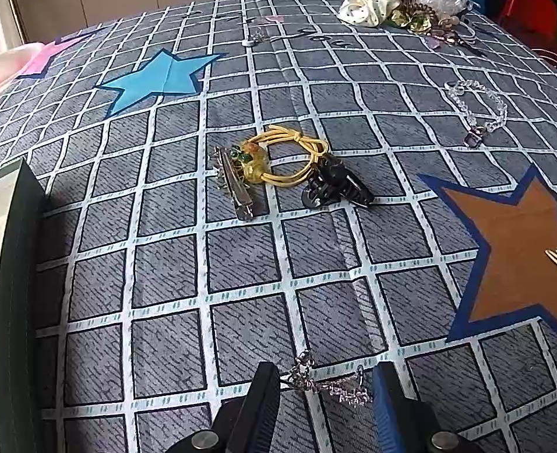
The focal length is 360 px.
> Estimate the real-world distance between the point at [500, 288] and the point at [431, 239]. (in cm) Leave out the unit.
4.5
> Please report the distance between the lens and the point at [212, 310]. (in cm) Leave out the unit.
15.6
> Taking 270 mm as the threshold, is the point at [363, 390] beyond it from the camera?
no
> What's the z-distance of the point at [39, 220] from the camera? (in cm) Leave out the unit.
19.8
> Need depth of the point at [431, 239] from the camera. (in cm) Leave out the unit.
17.6
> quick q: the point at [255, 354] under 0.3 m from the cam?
yes
